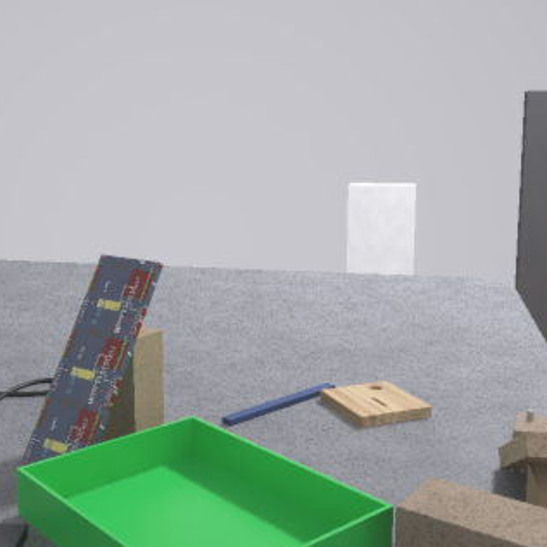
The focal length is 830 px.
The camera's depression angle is 11 deg.
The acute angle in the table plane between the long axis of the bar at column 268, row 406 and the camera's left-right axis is 45 deg.
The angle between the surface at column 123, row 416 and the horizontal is 90 deg.
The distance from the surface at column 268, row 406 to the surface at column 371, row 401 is 4.7 in.
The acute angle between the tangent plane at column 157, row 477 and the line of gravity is 89 deg.
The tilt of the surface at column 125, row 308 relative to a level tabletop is 58 deg.
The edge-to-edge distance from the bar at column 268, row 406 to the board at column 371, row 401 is 0.3 in.
